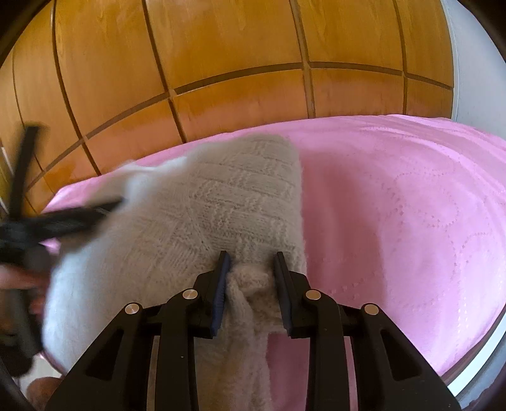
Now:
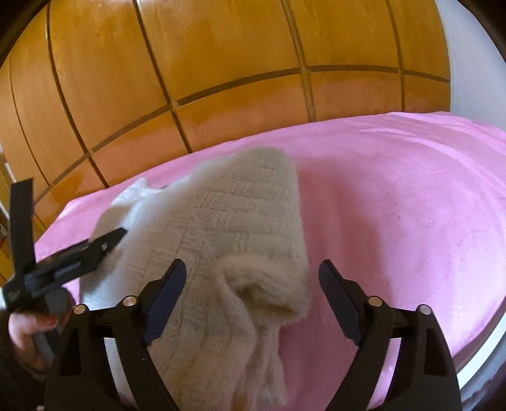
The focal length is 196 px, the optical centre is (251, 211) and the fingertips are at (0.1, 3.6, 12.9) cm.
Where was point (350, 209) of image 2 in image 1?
[349, 202]
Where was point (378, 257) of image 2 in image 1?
[379, 254]
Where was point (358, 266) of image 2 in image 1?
[355, 264]
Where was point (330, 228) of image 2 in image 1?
[327, 222]
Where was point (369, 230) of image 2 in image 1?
[369, 224]
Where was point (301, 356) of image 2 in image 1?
[286, 363]
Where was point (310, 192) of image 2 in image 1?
[307, 183]
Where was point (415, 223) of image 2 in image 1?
[419, 220]
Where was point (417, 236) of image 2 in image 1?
[421, 235]
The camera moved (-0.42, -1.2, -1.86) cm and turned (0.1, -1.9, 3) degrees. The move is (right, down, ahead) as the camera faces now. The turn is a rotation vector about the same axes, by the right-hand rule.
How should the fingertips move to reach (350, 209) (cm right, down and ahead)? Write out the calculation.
Same point in image 1: (349, 202)
Lens distortion: too large to triangulate
Depth ≈ 19.5 cm
Right of the camera ≈ 10.8 cm
Down from the camera ≈ -0.2 cm
Offset = (right, down, depth) - fingertips = (10.8, -0.2, 19.5) - (0.1, 3.6, 12.9) = (10.7, -3.8, 6.6) cm
Between the fingers? no
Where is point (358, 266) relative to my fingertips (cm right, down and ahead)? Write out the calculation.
Same point in image 1: (355, 264)
Lens distortion: too large to triangulate
Depth ≈ 15.0 cm
Right of the camera ≈ 9.5 cm
Down from the camera ≈ 4.9 cm
Offset = (right, down, depth) - fingertips = (9.5, 4.9, 15.0) - (0.1, 3.6, 12.9) = (9.4, 1.3, 2.1) cm
Between the fingers? no
